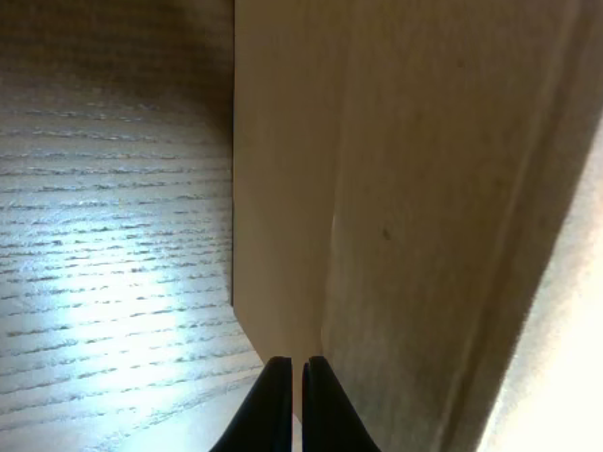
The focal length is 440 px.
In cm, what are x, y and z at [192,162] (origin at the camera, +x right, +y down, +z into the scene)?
(-3.3, -1.9, 13.3)

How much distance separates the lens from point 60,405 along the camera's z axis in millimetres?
146

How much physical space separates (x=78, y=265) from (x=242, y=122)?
0.211ft

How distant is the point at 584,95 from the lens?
0.043m

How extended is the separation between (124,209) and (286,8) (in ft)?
0.242

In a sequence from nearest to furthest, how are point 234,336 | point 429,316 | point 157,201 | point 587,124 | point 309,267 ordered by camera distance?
point 587,124 < point 429,316 < point 309,267 < point 157,201 < point 234,336

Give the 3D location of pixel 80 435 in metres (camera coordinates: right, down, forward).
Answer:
(-0.080, 0.075, 0.156)

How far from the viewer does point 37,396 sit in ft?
0.460

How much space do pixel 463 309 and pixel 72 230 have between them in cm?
10.8

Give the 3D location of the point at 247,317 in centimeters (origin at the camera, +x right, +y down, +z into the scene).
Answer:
(-1.8, 3.0, 14.3)

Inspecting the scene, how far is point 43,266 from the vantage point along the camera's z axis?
0.405ft

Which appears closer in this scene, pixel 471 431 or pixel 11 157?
pixel 471 431

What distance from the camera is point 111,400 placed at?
15.6 cm

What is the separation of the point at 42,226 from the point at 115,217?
1.9 centimetres

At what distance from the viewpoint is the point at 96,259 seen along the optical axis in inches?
5.14

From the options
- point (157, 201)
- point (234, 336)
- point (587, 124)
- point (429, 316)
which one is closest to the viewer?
point (587, 124)

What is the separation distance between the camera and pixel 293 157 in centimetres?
9.9

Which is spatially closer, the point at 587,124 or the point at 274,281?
the point at 587,124

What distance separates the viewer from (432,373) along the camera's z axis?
0.225 feet

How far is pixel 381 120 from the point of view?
6.8 cm

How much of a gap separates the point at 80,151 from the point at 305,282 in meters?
0.070

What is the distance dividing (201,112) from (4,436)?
12.4 centimetres

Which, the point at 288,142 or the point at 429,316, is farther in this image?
the point at 288,142
